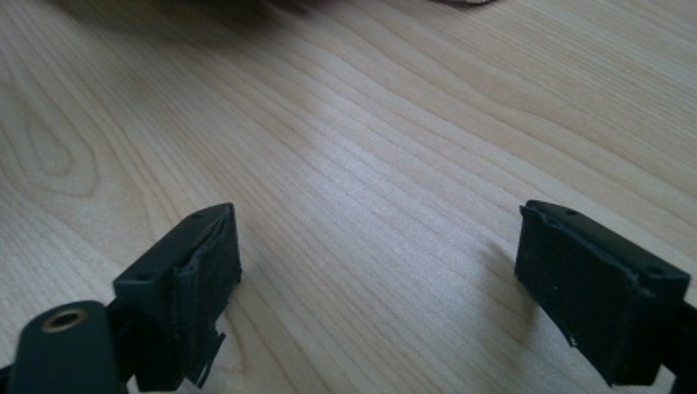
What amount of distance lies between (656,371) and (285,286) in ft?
0.28

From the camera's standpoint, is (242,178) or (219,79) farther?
(219,79)

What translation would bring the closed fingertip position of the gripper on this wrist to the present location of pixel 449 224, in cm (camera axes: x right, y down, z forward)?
(2.3, 0.2, 0.1)

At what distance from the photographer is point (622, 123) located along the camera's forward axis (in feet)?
0.43

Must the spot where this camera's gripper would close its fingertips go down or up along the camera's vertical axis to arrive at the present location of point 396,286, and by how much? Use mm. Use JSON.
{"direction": "down", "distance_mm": 20}

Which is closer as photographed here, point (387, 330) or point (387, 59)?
point (387, 330)

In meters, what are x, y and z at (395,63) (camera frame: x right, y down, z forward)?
(0.019, -0.055, 0.147)

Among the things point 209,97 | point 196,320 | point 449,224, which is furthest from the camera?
point 209,97

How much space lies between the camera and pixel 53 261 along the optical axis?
0.11m

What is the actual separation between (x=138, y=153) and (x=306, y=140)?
0.06m

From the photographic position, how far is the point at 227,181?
0.12 m

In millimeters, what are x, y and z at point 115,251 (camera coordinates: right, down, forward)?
(-72, 17, 110)

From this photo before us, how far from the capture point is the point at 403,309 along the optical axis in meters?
0.10

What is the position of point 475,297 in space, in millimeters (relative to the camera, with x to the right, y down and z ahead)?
(37, 29, 103)

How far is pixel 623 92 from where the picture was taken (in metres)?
0.14

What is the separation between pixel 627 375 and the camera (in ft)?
0.21

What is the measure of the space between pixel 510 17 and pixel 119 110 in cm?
16.9

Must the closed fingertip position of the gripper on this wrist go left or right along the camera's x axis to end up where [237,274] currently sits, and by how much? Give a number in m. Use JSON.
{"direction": "left", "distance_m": 0.040}

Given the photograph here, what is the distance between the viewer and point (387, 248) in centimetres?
11.0

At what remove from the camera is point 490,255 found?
0.11 m

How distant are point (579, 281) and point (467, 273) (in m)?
0.04

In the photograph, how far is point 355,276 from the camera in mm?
106

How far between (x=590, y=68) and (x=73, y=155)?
20.0cm

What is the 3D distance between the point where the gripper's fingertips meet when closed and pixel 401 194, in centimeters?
1.3

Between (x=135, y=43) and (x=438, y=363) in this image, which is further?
(x=135, y=43)

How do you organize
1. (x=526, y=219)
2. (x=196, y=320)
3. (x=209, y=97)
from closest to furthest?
(x=196, y=320), (x=526, y=219), (x=209, y=97)

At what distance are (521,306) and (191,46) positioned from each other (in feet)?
0.52
